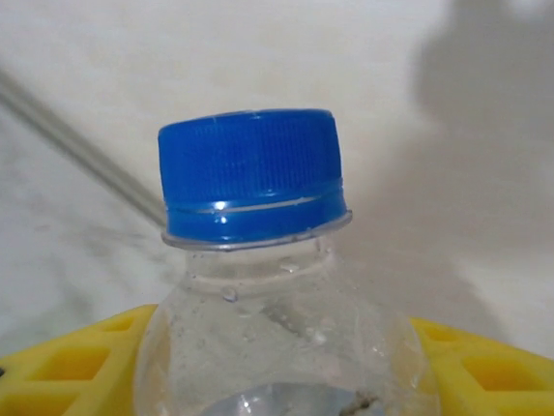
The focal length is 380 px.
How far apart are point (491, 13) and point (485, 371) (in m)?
0.28

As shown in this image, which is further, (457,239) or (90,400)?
(457,239)

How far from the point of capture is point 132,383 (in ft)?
0.22

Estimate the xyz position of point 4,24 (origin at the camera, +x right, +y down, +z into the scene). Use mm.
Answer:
(-287, -193, 401)

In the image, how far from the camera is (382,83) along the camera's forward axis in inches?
12.77

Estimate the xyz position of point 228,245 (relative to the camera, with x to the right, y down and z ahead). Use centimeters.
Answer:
(-1.0, 0.8, 7.9)

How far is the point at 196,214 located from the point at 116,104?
1.346 ft

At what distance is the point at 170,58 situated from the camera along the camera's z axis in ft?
1.21

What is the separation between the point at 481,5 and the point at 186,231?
28.3 cm

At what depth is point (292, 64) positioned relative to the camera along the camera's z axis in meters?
0.34

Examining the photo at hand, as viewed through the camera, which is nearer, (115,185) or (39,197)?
(39,197)

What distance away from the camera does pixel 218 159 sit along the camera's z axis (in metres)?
0.08

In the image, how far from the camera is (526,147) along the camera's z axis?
0.33 meters

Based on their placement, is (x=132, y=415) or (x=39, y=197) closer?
(x=132, y=415)

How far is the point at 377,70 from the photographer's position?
1.040 ft

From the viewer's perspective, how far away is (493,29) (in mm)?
271

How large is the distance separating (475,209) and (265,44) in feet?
0.88

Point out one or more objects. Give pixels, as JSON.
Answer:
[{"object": "clear bottle", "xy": [282, 371]}]
